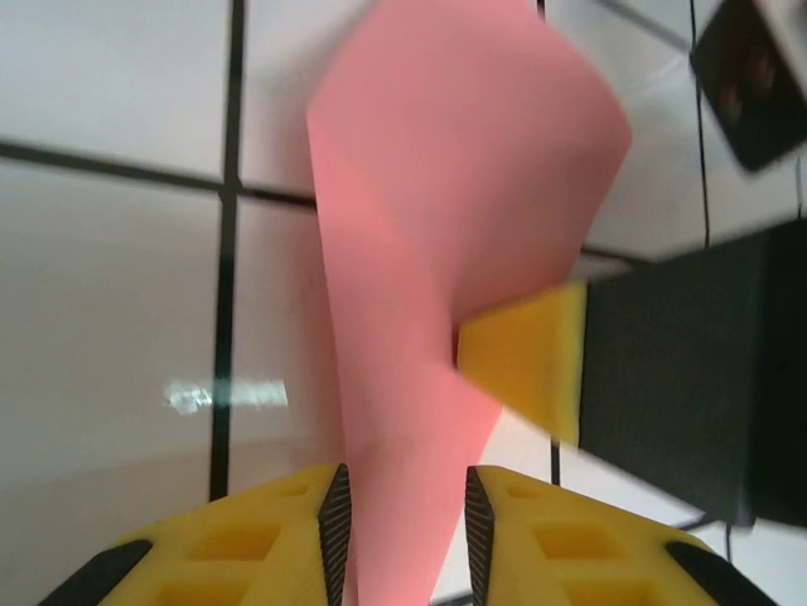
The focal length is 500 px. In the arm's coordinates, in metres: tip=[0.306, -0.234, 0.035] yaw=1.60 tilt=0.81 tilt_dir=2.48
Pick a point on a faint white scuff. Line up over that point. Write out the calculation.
Faint white scuff: at (185, 397)
Going straight down, the gripper lands at: (343, 465)
Gap right in the picture ≈ -0.036 m
Gap up in the picture ≈ 0.017 m
Picture right, in the arm's axes = (cos(yaw), sin(yaw)) = (cos(1.60), sin(1.60)) = (-0.029, 1.000)
Picture up, in the arm's axes = (-sin(yaw), cos(yaw)) = (-1.000, -0.029)
Move = gap right × picture right + gap up × picture up = -0.036 × (-0.029, 1.000) + 0.017 × (-1.000, -0.029) = (-0.016, -0.036) m
Goal = tip + move = (0.306, -0.234) + (-0.016, -0.036) = (0.290, -0.270) m
Distance to move = √((-0.016)² + (-0.036)²) = 0.039 m
Lined up to begin with (within 0.02 m)? 0.039 ≥ 0.02, so no
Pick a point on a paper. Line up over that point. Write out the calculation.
Paper: at (469, 139)
Going straight down, the gripper lands at: (343, 465)
Gap right in the picture ≈ 0.038 m
Gap up in the picture ≈ 0.089 m
Picture right, in the arm's axes = (cos(yaw), sin(yaw)) = (cos(1.60), sin(1.60)) = (-0.029, 1.000)
Picture up, in the arm's axes = (-sin(yaw), cos(yaw)) = (-1.000, -0.029)
Move = gap right × picture right + gap up × picture up = 0.038 × (-0.029, 1.000) + 0.089 × (-1.000, -0.029) = (-0.090, 0.035) m
Goal = tip + move = (0.306, -0.234) + (-0.090, 0.035) = (0.216, -0.199) m
Distance to move = √((-0.090)² + 0.035²) = 0.097 m
Lined up to begin with (within 0.02 m)? 0.097 ≥ 0.02, so no
